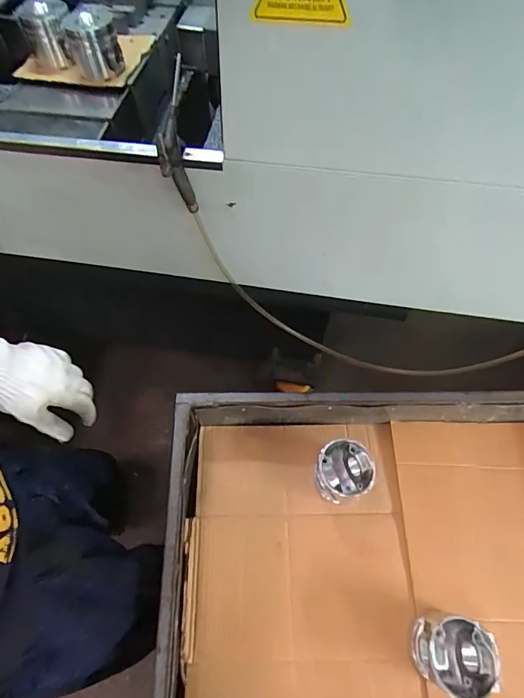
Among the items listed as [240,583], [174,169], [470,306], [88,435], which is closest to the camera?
[174,169]

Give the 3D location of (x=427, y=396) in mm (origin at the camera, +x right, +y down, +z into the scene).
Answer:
(284, 81, 709)

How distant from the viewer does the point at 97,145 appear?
2.071ft

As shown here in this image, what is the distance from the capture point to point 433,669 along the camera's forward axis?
0.55 metres

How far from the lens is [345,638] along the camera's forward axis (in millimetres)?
636

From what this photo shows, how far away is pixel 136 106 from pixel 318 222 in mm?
460

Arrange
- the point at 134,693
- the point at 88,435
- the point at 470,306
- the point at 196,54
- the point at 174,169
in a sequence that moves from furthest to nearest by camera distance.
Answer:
the point at 88,435, the point at 134,693, the point at 196,54, the point at 470,306, the point at 174,169

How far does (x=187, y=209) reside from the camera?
69.7 cm

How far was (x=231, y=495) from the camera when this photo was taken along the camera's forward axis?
0.72 metres

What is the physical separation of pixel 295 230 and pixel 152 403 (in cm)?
97.0

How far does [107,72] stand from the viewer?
0.81 m

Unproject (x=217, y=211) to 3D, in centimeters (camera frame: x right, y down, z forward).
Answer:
(-7.6, -23.1, 69.6)

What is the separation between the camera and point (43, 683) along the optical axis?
1.264 feet

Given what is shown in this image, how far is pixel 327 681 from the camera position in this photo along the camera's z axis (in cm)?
61.2

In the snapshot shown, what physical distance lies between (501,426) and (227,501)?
515mm

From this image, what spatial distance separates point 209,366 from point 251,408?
2.904ft

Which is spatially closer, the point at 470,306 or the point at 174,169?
the point at 174,169

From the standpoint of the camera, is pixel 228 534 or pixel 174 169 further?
pixel 228 534

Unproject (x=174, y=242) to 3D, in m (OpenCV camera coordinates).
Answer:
(-0.163, -0.198, 0.770)

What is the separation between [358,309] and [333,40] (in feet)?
1.62

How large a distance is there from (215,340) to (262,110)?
761 millimetres

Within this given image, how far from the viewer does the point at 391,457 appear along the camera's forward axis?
75.1 centimetres

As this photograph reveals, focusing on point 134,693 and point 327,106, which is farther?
point 134,693
